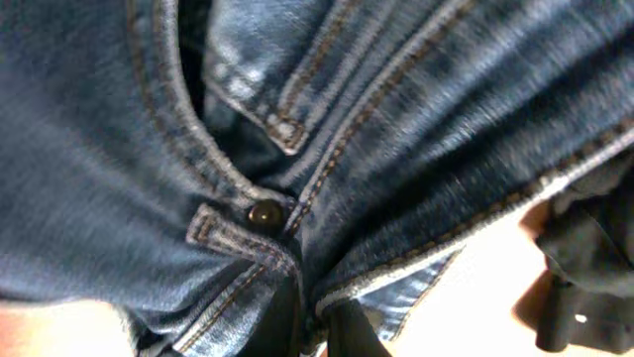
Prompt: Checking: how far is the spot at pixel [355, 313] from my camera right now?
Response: About 6.9 cm

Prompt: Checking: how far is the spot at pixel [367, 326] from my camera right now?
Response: About 6.4 cm

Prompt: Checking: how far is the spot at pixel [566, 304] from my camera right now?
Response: About 27.5 cm

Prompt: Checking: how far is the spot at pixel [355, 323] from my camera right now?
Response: About 6.5 cm

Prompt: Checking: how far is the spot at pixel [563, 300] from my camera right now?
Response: About 27.3 cm

